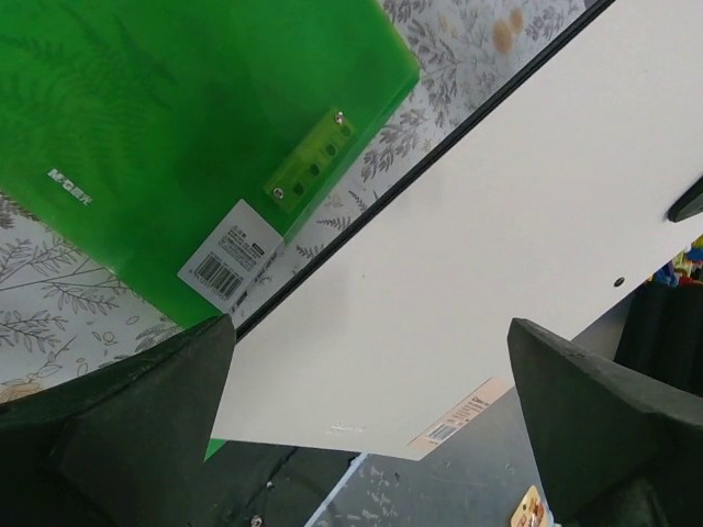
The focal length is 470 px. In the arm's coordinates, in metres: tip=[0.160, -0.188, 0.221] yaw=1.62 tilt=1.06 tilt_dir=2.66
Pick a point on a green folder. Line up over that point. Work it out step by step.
Green folder: at (155, 115)
Going straight down, the gripper lands at: (301, 316)
Error right in the picture ~ 0.001 m
Error up in the picture ~ 0.113 m
Picture right, in the arm's axes = (cos(yaw), sin(yaw)) = (cos(1.62), sin(1.62)) = (-0.049, 0.999)
Picture up, in the arm's axes = (-sin(yaw), cos(yaw)) = (-0.999, -0.049)
Move = error right * picture right + error up * picture up = 0.001 * (-0.049, 0.999) + 0.113 * (-0.999, -0.049) = (-0.113, -0.005) m
New position = tip + move = (0.160, -0.188) + (-0.113, -0.005) = (0.047, -0.193) m
Distance to move = sqrt((-0.113)**2 + (-0.005)**2) = 0.113 m
Lined up to begin with (within 0.02 m)? 0.113 >= 0.02, so no
